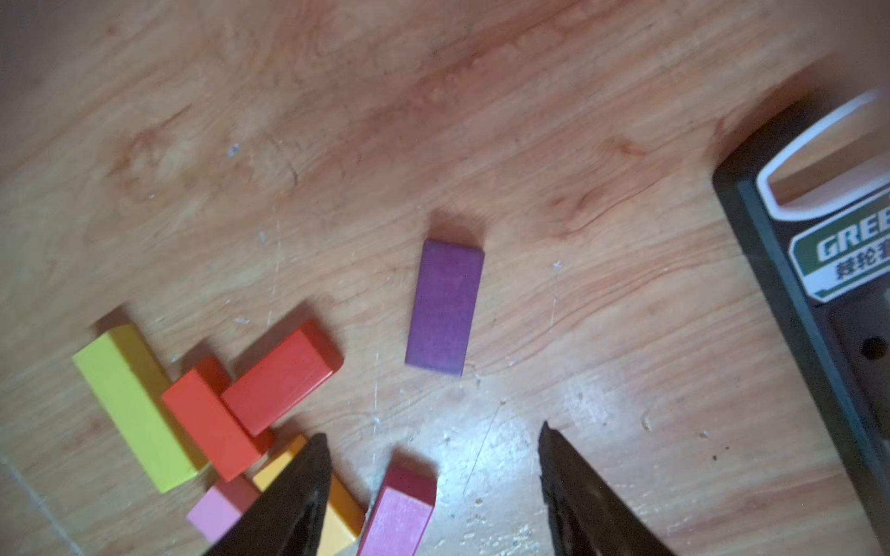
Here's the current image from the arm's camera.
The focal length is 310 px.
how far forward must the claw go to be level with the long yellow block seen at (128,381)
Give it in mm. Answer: ~67 mm
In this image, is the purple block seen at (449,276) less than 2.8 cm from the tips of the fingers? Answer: No
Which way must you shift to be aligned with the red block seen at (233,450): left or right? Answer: Left
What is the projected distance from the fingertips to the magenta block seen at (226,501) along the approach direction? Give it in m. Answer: ~0.041 m
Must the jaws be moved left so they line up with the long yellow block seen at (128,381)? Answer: Yes
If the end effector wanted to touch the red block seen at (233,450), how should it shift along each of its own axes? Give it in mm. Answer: Left 114 mm, down 72 mm, forward 50 mm
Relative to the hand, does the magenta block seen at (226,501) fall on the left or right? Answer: Left
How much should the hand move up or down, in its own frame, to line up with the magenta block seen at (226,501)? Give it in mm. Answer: Down 101 mm
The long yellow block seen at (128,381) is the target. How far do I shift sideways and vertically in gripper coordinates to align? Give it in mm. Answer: Left 174 mm, down 41 mm
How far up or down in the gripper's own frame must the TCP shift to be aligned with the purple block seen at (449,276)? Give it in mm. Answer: Up 21 mm
